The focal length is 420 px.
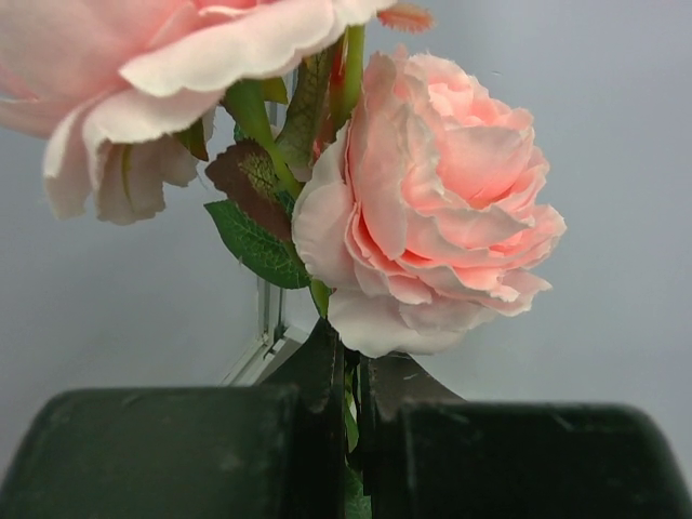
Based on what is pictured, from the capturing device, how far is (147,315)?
0.383 m

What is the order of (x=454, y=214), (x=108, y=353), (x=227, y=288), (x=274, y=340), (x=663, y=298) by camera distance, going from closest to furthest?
(x=454, y=214)
(x=108, y=353)
(x=663, y=298)
(x=227, y=288)
(x=274, y=340)

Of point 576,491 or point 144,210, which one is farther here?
point 144,210

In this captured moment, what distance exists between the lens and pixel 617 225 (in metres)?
0.381

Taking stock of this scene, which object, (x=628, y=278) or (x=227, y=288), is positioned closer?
(x=628, y=278)

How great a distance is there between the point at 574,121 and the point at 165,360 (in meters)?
0.446

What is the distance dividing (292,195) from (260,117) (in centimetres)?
1.8

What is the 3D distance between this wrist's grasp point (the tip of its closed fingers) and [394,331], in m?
0.057

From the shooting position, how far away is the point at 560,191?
1.266 feet

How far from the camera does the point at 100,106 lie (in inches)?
2.45

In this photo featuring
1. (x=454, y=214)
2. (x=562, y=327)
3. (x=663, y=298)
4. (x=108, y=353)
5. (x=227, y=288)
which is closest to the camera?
(x=454, y=214)

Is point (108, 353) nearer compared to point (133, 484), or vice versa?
point (133, 484)

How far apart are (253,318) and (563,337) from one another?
1.307 feet

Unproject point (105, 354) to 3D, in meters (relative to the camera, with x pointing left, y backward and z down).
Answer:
(0.205, -0.349, 0.078)

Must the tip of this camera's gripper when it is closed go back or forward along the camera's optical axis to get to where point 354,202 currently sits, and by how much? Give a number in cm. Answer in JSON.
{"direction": "back", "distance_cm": 6.5}

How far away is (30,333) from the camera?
10.95 inches

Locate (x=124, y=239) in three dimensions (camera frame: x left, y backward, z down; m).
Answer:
(0.176, -0.325, -0.016)

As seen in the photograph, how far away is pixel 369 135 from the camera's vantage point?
0.266 ft

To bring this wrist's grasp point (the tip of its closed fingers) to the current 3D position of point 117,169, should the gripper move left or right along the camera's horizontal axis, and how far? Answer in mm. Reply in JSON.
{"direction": "left", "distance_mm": 43}

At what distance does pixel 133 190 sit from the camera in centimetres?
8.3

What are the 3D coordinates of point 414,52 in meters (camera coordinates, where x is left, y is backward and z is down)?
(-0.055, -0.368, -0.182)

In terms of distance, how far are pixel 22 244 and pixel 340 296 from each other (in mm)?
251

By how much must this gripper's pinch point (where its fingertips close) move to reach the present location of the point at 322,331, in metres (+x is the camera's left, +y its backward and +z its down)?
(0.009, 0.037, 0.000)

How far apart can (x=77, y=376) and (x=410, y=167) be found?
14.01 inches

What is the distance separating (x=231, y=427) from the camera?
32mm

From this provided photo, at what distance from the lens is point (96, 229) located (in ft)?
0.976

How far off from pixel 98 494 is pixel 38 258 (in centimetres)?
29.6
